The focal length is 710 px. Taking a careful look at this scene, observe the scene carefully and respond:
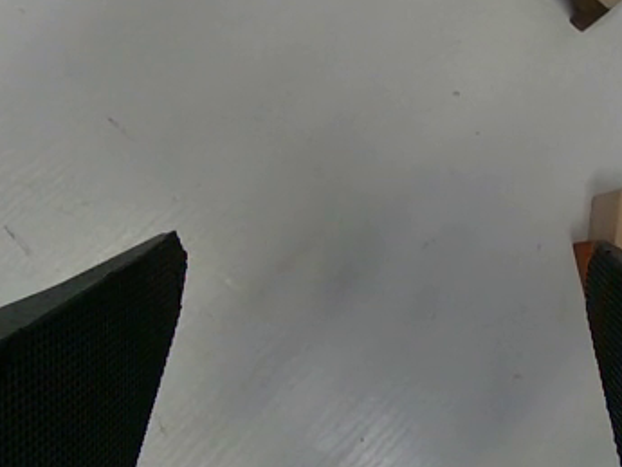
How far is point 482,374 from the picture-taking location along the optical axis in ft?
1.103

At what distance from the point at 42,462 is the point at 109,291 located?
1.12 inches

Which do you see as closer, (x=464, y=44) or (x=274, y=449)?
(x=274, y=449)

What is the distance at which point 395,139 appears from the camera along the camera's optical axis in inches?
13.43

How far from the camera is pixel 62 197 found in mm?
326

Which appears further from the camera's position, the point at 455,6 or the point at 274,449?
the point at 455,6

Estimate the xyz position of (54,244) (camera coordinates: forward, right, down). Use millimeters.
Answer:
(324, -110, 4)

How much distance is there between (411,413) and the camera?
0.332 metres

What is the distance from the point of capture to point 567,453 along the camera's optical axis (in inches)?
13.27

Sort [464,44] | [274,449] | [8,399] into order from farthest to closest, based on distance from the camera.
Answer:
[464,44], [274,449], [8,399]

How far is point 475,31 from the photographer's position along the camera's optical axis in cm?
34.9

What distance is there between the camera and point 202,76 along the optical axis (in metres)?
0.335

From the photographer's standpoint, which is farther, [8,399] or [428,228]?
[428,228]

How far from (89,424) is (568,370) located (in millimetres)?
277

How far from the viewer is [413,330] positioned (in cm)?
33.5

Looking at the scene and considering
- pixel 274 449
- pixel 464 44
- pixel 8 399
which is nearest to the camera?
pixel 8 399

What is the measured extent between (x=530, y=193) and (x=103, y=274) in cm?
26.5

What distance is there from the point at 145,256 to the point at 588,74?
0.960ft

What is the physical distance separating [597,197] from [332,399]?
0.538 feet

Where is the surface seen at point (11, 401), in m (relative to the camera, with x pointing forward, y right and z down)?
(0.096, -0.037, 0.021)

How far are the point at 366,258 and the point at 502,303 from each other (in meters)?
0.070

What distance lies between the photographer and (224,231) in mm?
331

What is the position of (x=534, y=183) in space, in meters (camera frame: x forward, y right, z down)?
(0.346, 0.113, -0.025)
